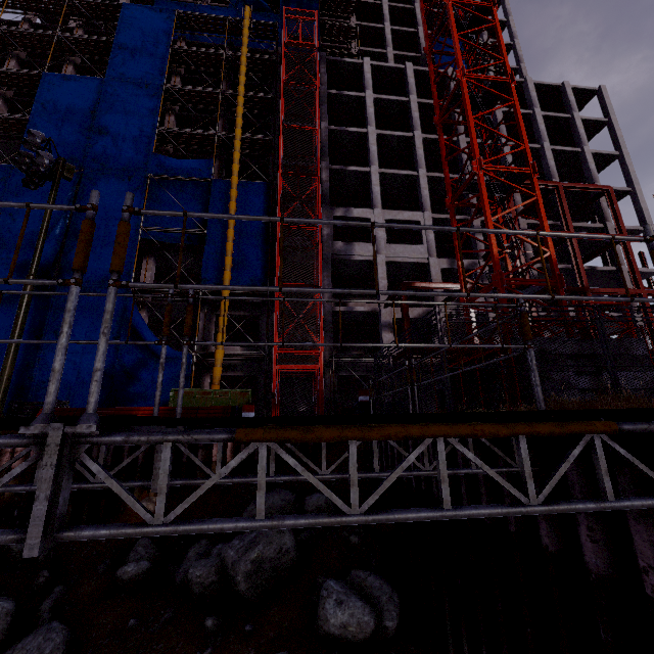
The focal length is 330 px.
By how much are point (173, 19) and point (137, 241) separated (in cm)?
1975

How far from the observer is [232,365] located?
2062 centimetres

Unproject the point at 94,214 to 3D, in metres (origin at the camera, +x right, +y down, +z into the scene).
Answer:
(-1.44, -0.70, 2.03)

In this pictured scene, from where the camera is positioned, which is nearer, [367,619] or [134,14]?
[367,619]

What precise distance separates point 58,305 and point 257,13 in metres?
34.3

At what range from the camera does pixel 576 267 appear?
21.4 metres

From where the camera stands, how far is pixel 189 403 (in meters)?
15.2

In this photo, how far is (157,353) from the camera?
1806 centimetres

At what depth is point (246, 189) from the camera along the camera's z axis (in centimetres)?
2219

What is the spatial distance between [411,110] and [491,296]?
108 feet

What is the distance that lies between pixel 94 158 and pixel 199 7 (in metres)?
23.0

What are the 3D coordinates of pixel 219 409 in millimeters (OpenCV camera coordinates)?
(-4139, 3158, 12555)

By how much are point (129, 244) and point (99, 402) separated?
9.43 m

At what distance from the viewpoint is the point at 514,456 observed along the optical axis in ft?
11.1

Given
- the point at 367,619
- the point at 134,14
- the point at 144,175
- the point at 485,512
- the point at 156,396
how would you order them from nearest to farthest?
the point at 485,512, the point at 156,396, the point at 367,619, the point at 144,175, the point at 134,14

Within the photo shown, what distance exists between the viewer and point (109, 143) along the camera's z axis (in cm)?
2192

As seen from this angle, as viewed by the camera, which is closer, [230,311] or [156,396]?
[156,396]

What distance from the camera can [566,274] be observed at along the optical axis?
89.0 ft

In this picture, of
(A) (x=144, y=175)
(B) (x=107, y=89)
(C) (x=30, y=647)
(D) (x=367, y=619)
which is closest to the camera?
(D) (x=367, y=619)

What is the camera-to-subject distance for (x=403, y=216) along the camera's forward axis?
83.3 ft

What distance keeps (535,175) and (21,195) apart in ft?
91.5

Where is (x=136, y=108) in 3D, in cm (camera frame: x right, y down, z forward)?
(-1338, -1531, 2295)
